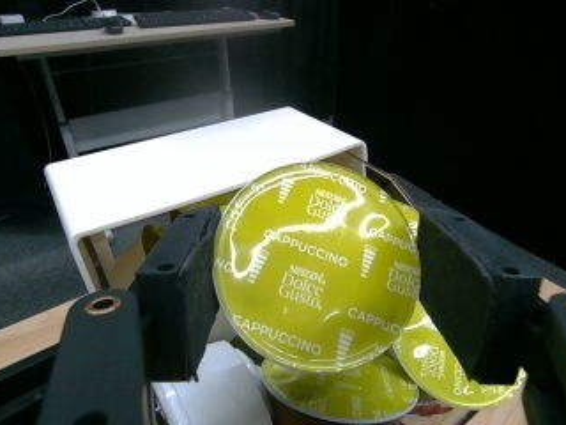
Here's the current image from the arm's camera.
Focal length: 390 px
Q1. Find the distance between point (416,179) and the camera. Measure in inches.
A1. Its depth is about 53.0 inches.

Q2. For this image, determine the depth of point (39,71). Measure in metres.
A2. The camera is 1.474 metres from point (39,71).

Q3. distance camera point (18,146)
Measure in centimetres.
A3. Looks like 131.7 centimetres.

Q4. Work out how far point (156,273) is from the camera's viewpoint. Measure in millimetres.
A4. It's about 68 millimetres away.

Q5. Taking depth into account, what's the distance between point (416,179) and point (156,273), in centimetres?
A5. roughly 137.6 centimetres

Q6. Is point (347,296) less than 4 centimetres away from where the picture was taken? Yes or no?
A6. No

